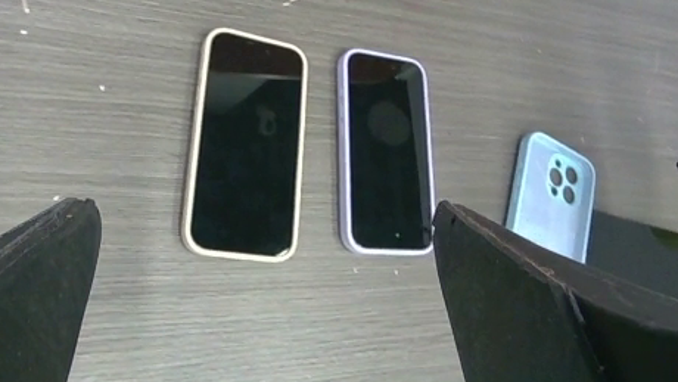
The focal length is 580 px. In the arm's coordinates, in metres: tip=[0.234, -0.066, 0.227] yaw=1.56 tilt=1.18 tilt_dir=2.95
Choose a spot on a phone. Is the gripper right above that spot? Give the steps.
Phone: at (245, 157)
Spot straight below the gripper: (118, 260)
Offset right in the image ≈ 0.073 m
Offset up in the image ≈ 0.067 m
Image right, in the arm's axes = (cos(yaw), sin(yaw)) = (cos(1.56), sin(1.56)) = (0.011, 1.000)
Image up, in the arm's axes = (-sin(yaw), cos(yaw)) = (-1.000, 0.011)
Move = offset right × image right + offset up × image up = 0.073 × (0.011, 1.000) + 0.067 × (-1.000, 0.011) = (-0.066, 0.074) m
New position = tip + move = (0.234, -0.066) + (-0.066, 0.074) = (0.168, 0.008) m
Length of the move = √((-0.066)² + 0.074²) = 0.099 m
Lined up (within 0.02 m)? 0.099 ≥ 0.02, so no
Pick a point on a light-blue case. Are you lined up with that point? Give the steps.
Light-blue case: at (553, 174)
Spot straight below the gripper: (118, 260)
Offset right in the image ≈ 0.365 m
Offset up in the image ≈ 0.081 m
Image right, in the arm's axes = (cos(yaw), sin(yaw)) = (cos(1.56), sin(1.56)) = (0.011, 1.000)
Image up, in the arm's axes = (-sin(yaw), cos(yaw)) = (-1.000, 0.011)
Move = offset right × image right + offset up × image up = 0.365 × (0.011, 1.000) + 0.081 × (-1.000, 0.011) = (-0.077, 0.366) m
New position = tip + move = (0.234, -0.066) + (-0.077, 0.366) = (0.157, 0.300) m
Length of the move = √((-0.077)² + 0.366²) = 0.374 m
Lined up (within 0.02 m)? 0.374 ≥ 0.02, so no
